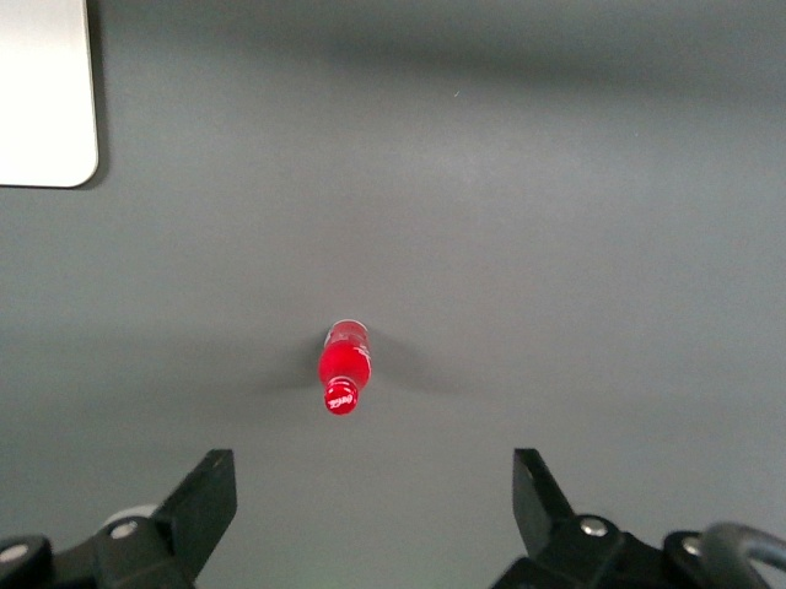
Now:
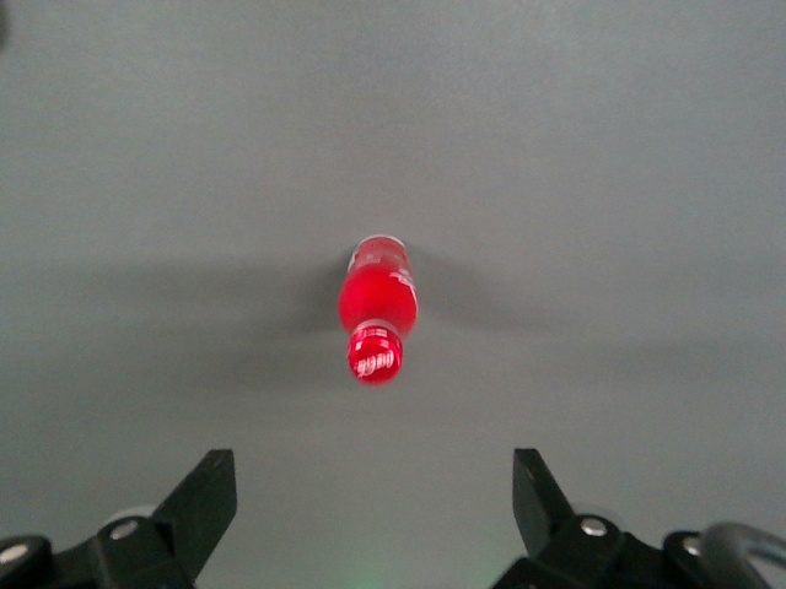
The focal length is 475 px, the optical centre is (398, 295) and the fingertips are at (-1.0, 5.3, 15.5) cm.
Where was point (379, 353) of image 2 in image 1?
[344, 396]
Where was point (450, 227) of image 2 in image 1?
[398, 317]
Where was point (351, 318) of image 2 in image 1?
[326, 374]
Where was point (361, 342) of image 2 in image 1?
[333, 388]
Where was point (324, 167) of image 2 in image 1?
[310, 272]
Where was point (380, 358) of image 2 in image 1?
[344, 399]
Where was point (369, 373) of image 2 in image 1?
[337, 406]
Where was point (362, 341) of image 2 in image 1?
[334, 387]
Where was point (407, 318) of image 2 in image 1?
[363, 377]
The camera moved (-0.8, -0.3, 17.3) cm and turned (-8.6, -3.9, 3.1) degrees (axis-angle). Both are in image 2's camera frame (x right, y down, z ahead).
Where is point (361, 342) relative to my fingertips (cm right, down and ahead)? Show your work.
In image 1: (333, 388)
Lens distortion: small
With the camera's turn undone = (333, 388) rotated by (8.6, 3.9, -3.1) degrees = (370, 318)
Shift in y = 318 - 342 = -24 px
Pixels from centre = 318 - 295 = 23 px
Depth = (focal length · move down - pixels from centre · move ahead) / shift = (475 · (-0.3) - 23 · 17.3) / (-24) = (-142.5 - 397.9) / (-24) = -540.4 / (-24) = 22.5 cm
Right of the camera = (x - centre x) · depth / focal length = (361 - 398) · 22.5 / 475 = -1.8 cm
Down from the camera = (y - centre y) · depth / focal length = (342 - 295) · 22.5 / 475 = 2.2 cm
Offset = (right, down, depth) - fingertips = (-1.8, 2.2, 22.5) - (-1.0, 5.3, 15.5) = (-0.8, -3.1, 7.0) cm
Between the fingers? no
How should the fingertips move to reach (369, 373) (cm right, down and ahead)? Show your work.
In image 1: (337, 406)
Lens distortion: small
With the camera's turn undone = (337, 406) rotated by (8.6, 3.9, -3.1) degrees = (375, 335)
Shift in y = 335 - 373 = -38 px
Pixels from centre = 335 - 295 = 40 px
Depth = (focal length · move down - pixels from centre · move ahead) / shift = (475 · (-0.3) - 40 · 17.3) / (-38) = (-142.5 - 692) / (-38) = -834.5 / (-38) = 22.0 cm
Right of the camera = (x - centre x) · depth / focal length = (369 - 398) · 22.0 / 475 = -1.3 cm
Down from the camera = (y - centre y) · depth / focal length = (373 - 295) · 22.0 / 475 = 3.6 cm
Offset = (right, down, depth) - fingertips = (-1.3, 3.6, 22.0) - (-1.0, 5.3, 15.5) = (-0.3, -1.7, 6.5) cm
Between the fingers? no
